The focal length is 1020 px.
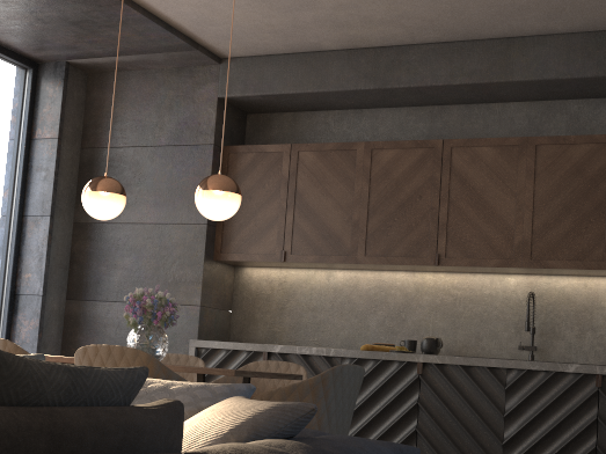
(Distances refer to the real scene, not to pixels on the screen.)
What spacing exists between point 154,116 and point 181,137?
1.00ft

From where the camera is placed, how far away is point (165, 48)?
7324 mm

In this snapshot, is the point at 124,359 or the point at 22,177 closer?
the point at 124,359

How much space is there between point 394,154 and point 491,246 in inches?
37.3

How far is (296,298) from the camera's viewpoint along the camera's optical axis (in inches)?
300

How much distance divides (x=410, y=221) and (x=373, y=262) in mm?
375

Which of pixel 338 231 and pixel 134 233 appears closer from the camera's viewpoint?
pixel 338 231

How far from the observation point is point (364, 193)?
7152 millimetres

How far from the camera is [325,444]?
2757mm

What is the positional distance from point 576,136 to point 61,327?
13.2 feet

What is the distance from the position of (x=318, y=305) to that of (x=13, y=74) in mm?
2879

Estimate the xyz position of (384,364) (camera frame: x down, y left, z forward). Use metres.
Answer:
(0.90, -0.53, 6.67)

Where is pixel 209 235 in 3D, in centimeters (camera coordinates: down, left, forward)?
(6, 69, 749)

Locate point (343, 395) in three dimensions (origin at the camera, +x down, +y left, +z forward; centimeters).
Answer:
(77, -18, 465)

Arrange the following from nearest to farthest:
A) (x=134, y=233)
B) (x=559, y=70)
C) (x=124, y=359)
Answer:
(x=124, y=359) < (x=559, y=70) < (x=134, y=233)

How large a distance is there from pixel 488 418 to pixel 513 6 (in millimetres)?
2518

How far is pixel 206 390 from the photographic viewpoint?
10.8ft

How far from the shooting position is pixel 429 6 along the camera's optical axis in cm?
632

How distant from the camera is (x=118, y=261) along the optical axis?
772cm

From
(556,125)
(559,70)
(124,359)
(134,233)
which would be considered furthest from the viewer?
(134,233)

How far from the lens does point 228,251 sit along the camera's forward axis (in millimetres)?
7513

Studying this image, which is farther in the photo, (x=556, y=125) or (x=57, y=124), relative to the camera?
(x=57, y=124)

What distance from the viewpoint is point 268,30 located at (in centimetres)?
696
